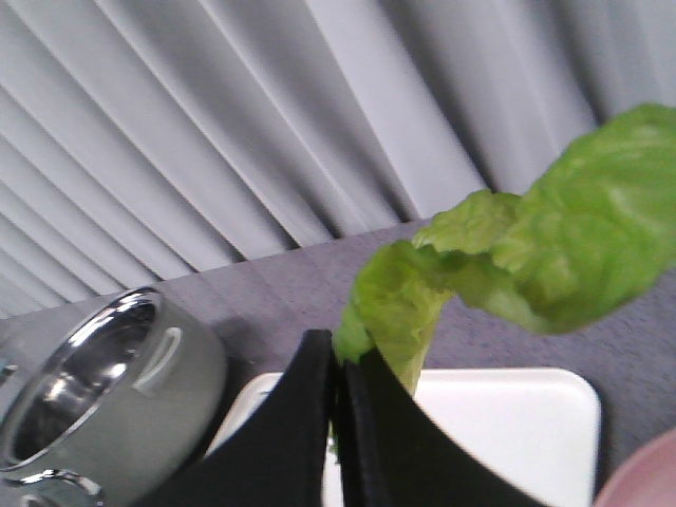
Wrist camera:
Q: Tell me how far into the scene the surface at 541,214 sits, measured from the camera. Reply in plain English.
A: The camera's distance to the surface at 541,214 comes out to 98 mm.
Q: Give the 3D distance separating the surface at 155,191 and the surface at 346,318. Reply in plain English.
A: The surface at 346,318 lies at a distance from the surface at 155,191 of about 808 mm.
Q: From the camera's point of view, which is nearer: the surface at 474,447 or the surface at 346,318? Reply in plain English.
A: For the surface at 474,447 versus the surface at 346,318, closer to the camera is the surface at 346,318.
Q: Is the surface at 155,191 at less than 590 mm from the camera? Yes or no?
A: no
Q: How much extra distance from the camera does the surface at 30,129 have compared with the surface at 399,387? Reply in plain English.
A: The surface at 30,129 is farther from the camera than the surface at 399,387 by 765 mm.
